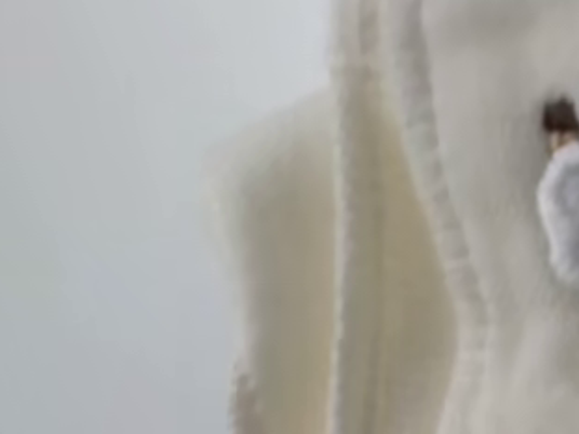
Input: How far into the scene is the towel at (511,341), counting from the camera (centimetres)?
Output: 14.3 centimetres
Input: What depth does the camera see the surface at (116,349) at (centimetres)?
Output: 29.5 centimetres
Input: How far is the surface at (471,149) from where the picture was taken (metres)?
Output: 0.141 metres
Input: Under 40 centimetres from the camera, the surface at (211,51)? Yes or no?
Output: Yes
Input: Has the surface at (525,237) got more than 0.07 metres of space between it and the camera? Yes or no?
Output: Yes
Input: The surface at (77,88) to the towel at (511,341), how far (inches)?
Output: 7.1 inches
